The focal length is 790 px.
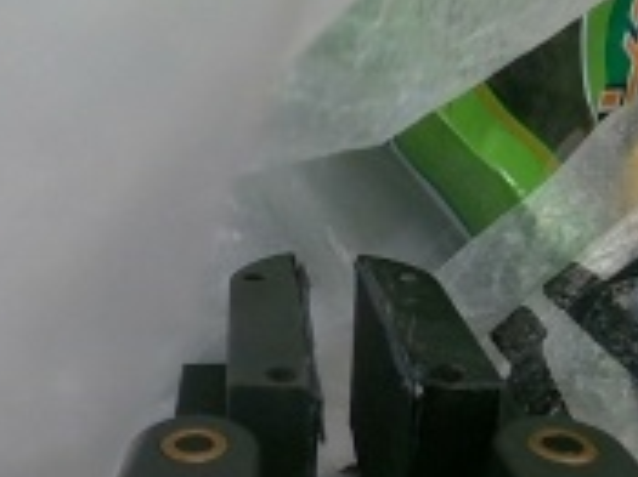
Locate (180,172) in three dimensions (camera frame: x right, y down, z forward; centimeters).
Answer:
(-2.1, -1.0, 11.7)

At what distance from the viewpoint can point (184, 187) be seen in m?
0.110

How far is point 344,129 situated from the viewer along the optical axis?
0.388 ft

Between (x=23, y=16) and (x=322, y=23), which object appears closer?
(x=23, y=16)

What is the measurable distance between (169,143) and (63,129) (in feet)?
0.052

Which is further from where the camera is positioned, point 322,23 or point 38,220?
point 322,23

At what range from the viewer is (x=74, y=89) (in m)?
0.113

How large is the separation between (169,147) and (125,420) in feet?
0.139

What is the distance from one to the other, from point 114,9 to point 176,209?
0.034 m

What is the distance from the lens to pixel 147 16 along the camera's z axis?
0.402 feet

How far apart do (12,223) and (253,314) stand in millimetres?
37

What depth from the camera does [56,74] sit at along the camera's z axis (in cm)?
11.2

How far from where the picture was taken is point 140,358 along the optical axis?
0.095 meters

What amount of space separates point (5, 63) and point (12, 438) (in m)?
0.052

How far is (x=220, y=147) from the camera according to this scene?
11.1 centimetres

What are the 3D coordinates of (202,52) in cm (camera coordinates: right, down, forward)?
(-1.9, -2.9, 12.6)

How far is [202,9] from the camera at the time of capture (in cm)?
12.8

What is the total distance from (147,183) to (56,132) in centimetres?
1.5

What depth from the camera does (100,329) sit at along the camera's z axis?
105mm

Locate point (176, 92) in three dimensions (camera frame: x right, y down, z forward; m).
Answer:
(-0.022, -0.022, 0.122)
